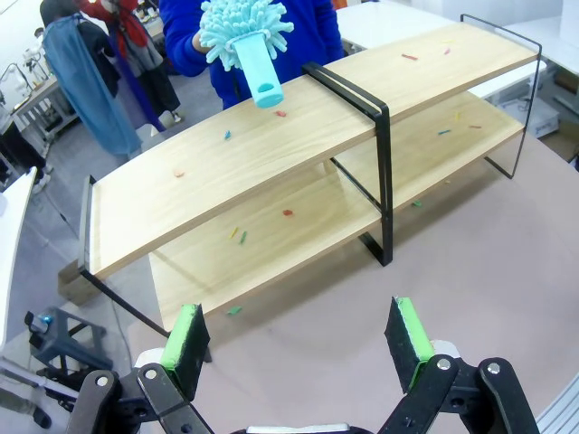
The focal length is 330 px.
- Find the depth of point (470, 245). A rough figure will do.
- 0.6 metres.
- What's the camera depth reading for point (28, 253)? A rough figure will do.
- 2.3 metres.
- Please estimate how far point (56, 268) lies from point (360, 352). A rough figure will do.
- 2.5 metres.
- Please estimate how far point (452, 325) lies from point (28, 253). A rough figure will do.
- 3.3 metres.
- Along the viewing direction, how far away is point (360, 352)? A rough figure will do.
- 0.5 metres.
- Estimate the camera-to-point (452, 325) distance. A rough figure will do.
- 0.5 metres.
